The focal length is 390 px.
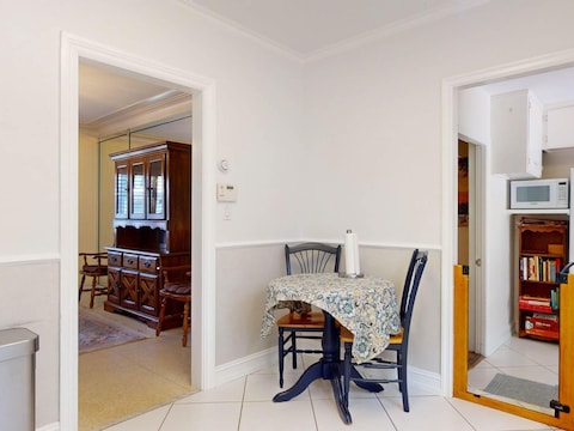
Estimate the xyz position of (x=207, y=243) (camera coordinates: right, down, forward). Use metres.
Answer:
(-0.56, 0.20, 2.79)

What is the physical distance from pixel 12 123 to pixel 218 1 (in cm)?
148

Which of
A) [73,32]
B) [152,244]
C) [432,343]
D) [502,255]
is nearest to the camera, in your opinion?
[73,32]

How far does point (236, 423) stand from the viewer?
235 cm

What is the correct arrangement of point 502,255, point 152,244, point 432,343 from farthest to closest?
1. point 152,244
2. point 502,255
3. point 432,343

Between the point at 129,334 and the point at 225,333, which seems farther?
the point at 129,334

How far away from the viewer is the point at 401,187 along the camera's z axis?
292 centimetres

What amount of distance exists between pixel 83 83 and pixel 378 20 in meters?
3.06

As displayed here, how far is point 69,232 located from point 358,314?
1.65m

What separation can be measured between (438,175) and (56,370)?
102 inches

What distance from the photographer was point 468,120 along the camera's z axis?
3.46 meters

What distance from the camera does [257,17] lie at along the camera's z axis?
2828mm

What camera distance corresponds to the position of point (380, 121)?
303 centimetres

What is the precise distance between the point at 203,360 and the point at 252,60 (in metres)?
2.31

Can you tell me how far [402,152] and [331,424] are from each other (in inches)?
75.1

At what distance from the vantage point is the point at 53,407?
206cm

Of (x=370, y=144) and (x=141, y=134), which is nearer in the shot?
(x=370, y=144)

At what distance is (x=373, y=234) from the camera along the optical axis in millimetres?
3085

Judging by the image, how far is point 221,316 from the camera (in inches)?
114

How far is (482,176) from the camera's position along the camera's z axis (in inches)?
147

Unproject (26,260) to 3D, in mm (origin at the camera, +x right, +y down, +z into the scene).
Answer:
(-1294, 224, 1991)

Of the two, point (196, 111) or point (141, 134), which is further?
point (141, 134)

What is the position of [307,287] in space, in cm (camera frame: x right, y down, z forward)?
(13, 44, 239)
